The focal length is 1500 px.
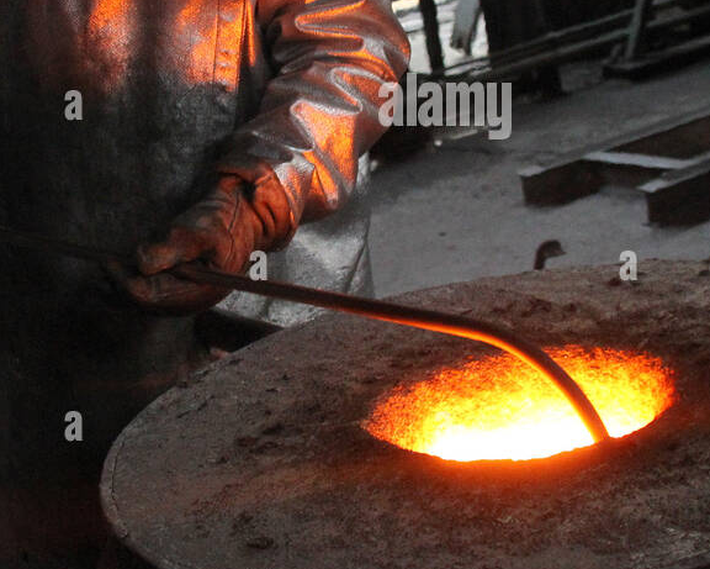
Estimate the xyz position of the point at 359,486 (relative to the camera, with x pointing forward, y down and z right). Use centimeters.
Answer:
(160, 21, 1)

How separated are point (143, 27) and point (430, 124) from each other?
14.2 ft

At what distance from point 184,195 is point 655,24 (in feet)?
19.1

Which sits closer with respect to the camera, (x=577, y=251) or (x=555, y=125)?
(x=577, y=251)

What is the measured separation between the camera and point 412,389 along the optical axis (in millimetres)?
1872

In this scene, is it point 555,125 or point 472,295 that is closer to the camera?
point 472,295

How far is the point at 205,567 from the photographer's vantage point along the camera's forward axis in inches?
57.4

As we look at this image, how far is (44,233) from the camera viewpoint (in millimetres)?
2235

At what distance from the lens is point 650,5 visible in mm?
7147

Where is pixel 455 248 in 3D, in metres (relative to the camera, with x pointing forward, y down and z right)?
(5.15, -0.12, 0.35)

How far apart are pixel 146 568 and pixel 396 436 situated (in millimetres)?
395

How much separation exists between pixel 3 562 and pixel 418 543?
1056 millimetres

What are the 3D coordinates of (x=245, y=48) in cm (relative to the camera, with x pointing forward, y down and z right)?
(218, -34, -16)

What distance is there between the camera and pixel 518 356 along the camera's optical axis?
1.83m

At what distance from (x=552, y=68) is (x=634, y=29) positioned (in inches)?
17.9

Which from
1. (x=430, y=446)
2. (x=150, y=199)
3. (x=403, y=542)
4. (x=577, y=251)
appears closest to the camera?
(x=403, y=542)

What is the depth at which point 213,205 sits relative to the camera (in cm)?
190

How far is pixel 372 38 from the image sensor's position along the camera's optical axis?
2164 millimetres

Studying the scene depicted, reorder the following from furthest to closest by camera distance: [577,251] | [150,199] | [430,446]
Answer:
[577,251] > [150,199] > [430,446]

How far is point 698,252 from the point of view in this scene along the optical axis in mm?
4666

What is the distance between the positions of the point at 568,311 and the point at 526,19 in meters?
5.48

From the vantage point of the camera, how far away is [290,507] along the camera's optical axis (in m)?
1.57

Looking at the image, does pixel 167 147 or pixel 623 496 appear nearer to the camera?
pixel 623 496
